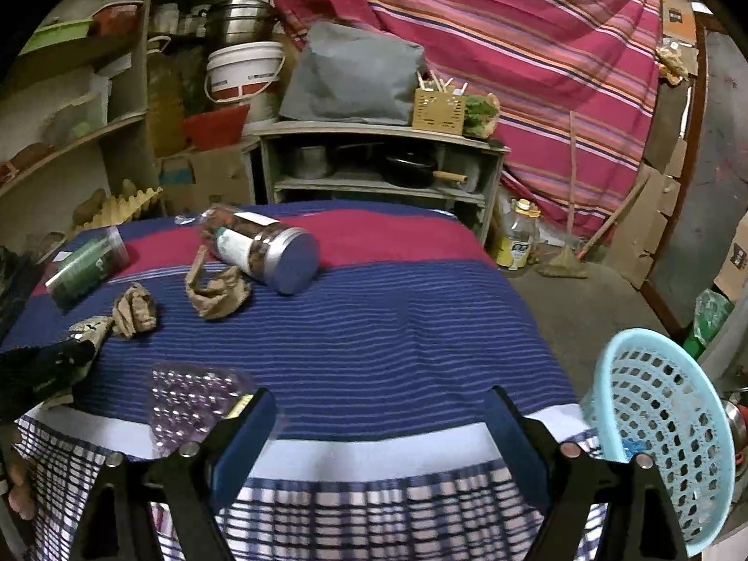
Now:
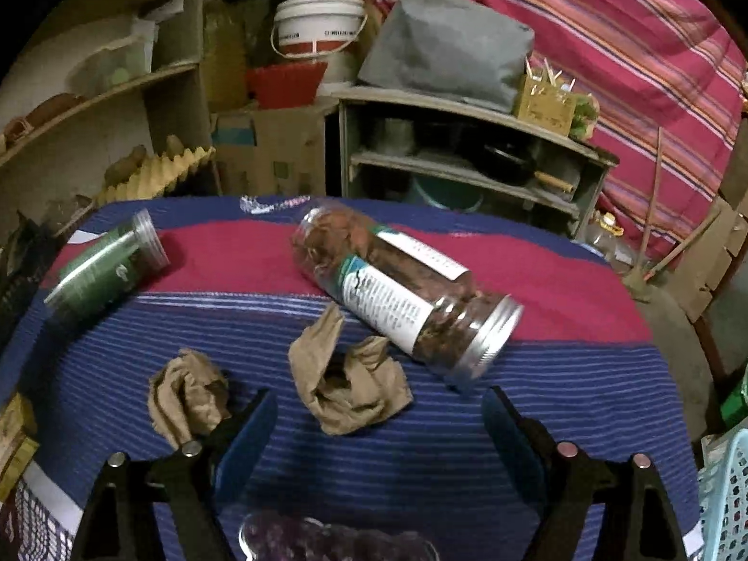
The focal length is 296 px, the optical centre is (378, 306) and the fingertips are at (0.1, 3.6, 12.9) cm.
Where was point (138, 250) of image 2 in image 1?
[110, 250]
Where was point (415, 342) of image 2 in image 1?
[249, 265]
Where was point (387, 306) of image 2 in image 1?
[235, 247]
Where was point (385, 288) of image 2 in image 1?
[233, 238]
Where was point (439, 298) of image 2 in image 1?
[256, 236]
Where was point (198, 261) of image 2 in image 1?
[146, 256]
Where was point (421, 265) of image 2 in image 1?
[254, 224]
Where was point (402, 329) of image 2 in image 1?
[242, 258]
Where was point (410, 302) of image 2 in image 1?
[243, 241]
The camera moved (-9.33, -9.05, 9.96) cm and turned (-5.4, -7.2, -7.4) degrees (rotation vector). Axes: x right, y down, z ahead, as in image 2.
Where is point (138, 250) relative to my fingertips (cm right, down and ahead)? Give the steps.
Match in image 1: (110, 250)
Lens distortion: too large to triangulate
Depth ≈ 17.6 cm
Right of the camera ≈ -19.4 cm
Down from the camera ≈ -4.5 cm
Offset = (right, down, depth) - fingertips = (-19.4, -4.5, 17.6) - (0.1, 3.6, 12.9) = (-19.5, -8.1, 4.7) cm
Between the fingers? no
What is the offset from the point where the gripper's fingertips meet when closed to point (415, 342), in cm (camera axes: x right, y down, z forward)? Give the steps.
Match in image 1: (249, 265)
Lens distortion: too large to triangulate
Depth ≈ 14.4 cm
Right of the camera = (x - centre x) · depth / focal length = (415 - 378) · 14.4 / 296 = 1.8 cm
Down from the camera = (y - centre y) · depth / focal length = (342 - 306) · 14.4 / 296 = 1.8 cm
Offset = (right, down, depth) - fingertips = (1.8, 1.8, 14.4) - (0.1, 3.6, 12.9) = (1.7, -1.8, 1.5) cm
Between the fingers? no
